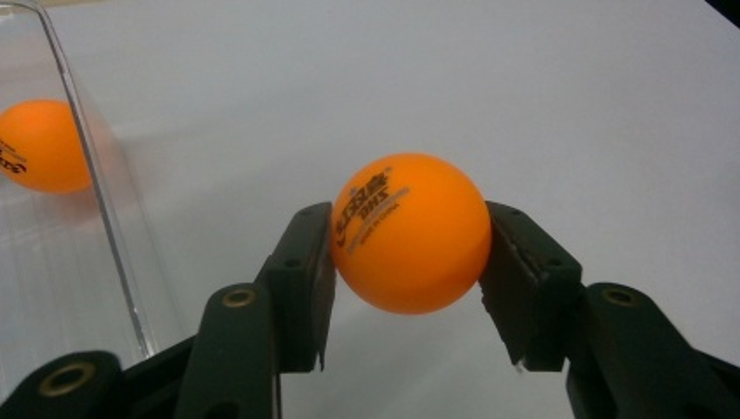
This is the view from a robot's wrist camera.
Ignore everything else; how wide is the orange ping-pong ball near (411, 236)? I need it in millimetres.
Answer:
Probably around 36 millimetres.
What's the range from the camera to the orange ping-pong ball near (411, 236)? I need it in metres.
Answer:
Approximately 0.076 metres.
